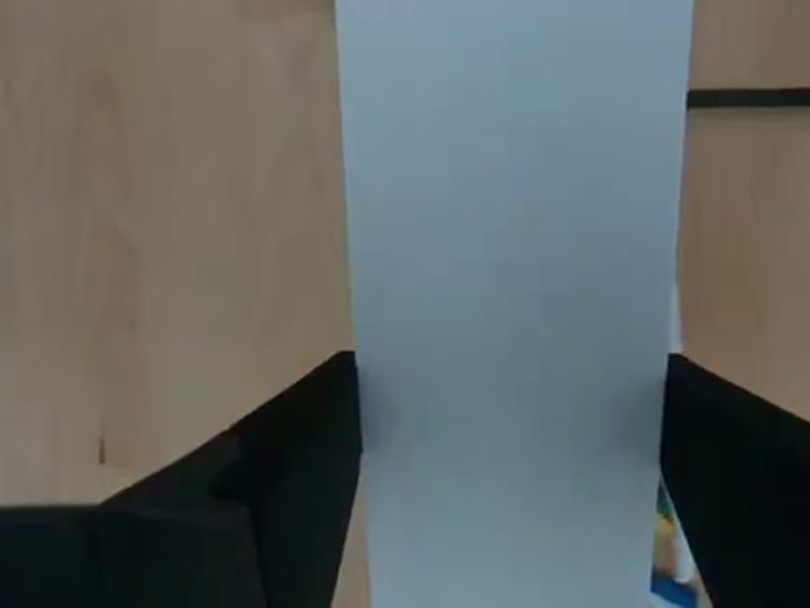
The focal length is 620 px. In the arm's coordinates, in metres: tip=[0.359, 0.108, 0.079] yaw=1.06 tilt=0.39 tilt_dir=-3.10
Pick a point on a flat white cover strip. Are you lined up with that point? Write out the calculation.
Flat white cover strip: at (508, 212)
Spot straight below the gripper: (509, 373)
Offset right in the picture ~ 0.000 m
Offset up in the picture ~ 0.028 m
Picture right, in the arm's axes = (cos(yaw), sin(yaw)) = (cos(1.06), sin(1.06)) = (0.489, 0.872)
Picture up, in the arm's axes = (-sin(yaw), cos(yaw)) = (-0.872, 0.489)
Move = offset right * picture right + offset up * picture up = 0.000 * (0.489, 0.872) + 0.028 * (-0.872, 0.489) = (-0.024, 0.014) m
Target = tip + move = (0.359, 0.108) + (-0.024, 0.014) = (0.335, 0.122) m
Length of the move = sqrt((-0.024)**2 + 0.014**2) = 0.028 m
Lined up (within 0.02 m)? 0.028 >= 0.02, so no
